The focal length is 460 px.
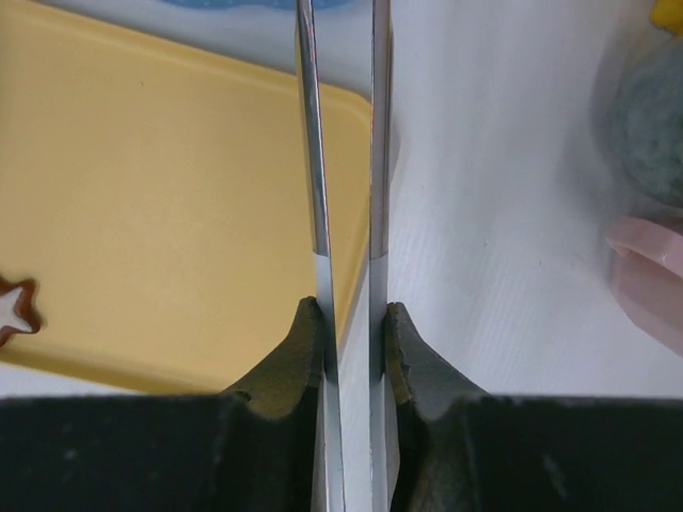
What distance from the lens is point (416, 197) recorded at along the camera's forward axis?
29.1 cm

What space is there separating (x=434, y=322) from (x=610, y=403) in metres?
0.284

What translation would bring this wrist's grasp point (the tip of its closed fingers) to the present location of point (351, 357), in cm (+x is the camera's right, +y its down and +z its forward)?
(0.2, 5.3, 16.7)

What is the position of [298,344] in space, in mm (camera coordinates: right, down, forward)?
(-10, 20, 105)

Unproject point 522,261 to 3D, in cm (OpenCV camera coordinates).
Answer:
(12.1, 0.4, 30.1)

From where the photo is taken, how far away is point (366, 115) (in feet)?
0.908

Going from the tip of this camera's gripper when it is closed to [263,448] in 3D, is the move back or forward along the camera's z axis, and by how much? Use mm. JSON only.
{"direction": "back", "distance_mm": 103}

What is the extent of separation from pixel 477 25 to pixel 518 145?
75 millimetres

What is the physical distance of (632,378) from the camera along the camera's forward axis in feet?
1.053

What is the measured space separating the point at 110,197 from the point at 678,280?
32.0 centimetres

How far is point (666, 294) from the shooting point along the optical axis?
0.736 feet

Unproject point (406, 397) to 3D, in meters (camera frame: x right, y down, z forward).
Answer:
(0.010, 0.022, 0.072)

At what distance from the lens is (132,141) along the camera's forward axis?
284 millimetres

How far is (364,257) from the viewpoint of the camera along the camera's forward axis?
0.958 ft

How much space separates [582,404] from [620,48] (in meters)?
0.311

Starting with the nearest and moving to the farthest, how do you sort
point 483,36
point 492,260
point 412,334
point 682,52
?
point 412,334 → point 682,52 → point 483,36 → point 492,260

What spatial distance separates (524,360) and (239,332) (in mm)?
198

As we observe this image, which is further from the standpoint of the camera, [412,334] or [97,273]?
[97,273]

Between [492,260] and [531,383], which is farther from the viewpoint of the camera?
[531,383]

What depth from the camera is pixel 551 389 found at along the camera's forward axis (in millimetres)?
323

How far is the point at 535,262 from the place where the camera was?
0.301m

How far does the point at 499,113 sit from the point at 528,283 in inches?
4.44

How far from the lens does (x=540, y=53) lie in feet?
0.886

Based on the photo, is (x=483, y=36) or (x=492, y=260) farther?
(x=492, y=260)

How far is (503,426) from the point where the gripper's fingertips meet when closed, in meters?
0.117

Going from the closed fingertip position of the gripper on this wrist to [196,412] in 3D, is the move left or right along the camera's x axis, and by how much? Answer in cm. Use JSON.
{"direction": "left", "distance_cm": 1.6}

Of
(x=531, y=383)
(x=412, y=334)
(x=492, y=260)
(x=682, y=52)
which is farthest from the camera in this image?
(x=531, y=383)
